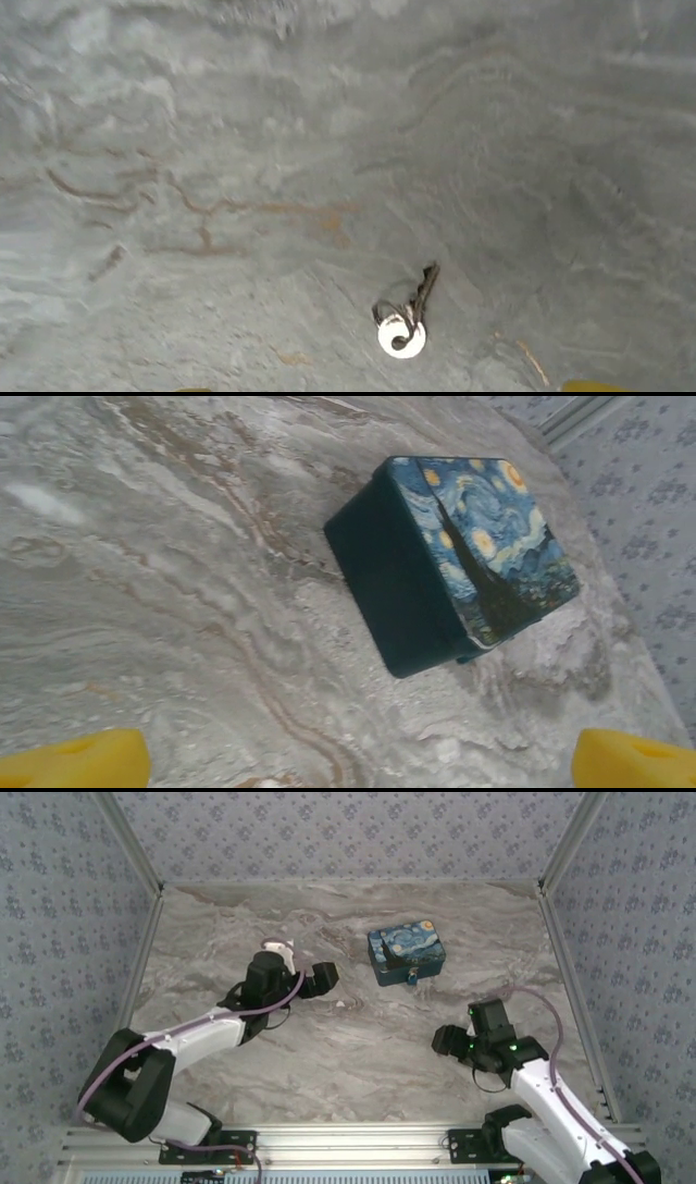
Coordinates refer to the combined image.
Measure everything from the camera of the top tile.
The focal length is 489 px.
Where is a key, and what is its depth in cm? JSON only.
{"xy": [408, 314], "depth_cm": 14.8}
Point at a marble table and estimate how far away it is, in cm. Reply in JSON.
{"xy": [232, 111], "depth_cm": 16.7}
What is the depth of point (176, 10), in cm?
17.3
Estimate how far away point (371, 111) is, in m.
0.148
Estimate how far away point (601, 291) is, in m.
0.128
